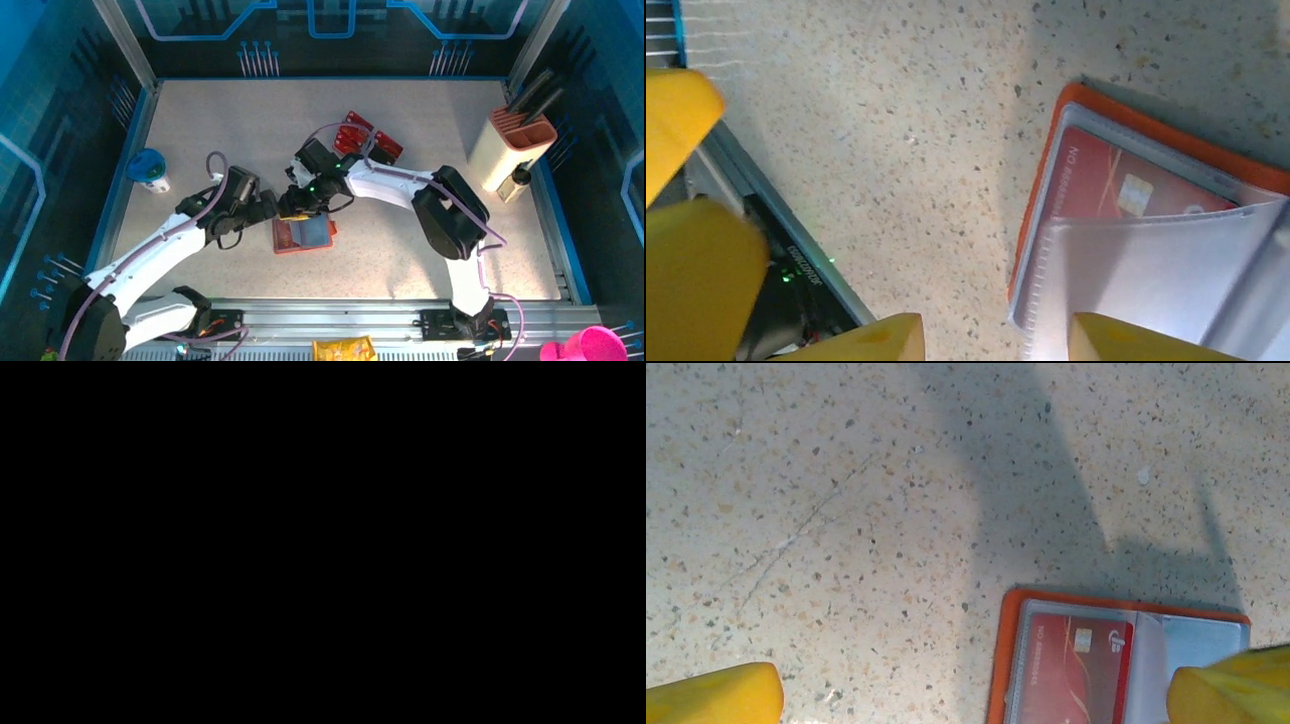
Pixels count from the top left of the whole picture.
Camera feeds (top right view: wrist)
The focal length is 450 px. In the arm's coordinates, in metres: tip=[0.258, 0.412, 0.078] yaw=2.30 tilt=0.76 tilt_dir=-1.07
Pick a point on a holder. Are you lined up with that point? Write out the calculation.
Holder: pixel (1170, 222)
Going straight down, the gripper lands at: (1140, 232)
Offset right in the image ~ 0.016 m
Offset up in the image ~ 0.015 m
Image right, in the arm's axes = (cos(yaw), sin(yaw)) = (cos(2.30), sin(2.30)) = (-0.666, 0.746)
Image up, in the arm's axes = (-sin(yaw), cos(yaw)) = (-0.746, -0.666)
Move = offset right * image right + offset up * image up = 0.016 * (-0.666, 0.746) + 0.015 * (-0.746, -0.666) = (-0.022, 0.002) m
New position = tip + move = (0.258, 0.412) + (-0.022, 0.002) = (0.236, 0.414) m
Distance to move = sqrt((-0.022)**2 + 0.002**2) = 0.022 m
Lined up (within 0.02 m)? 0.022 >= 0.02, so no
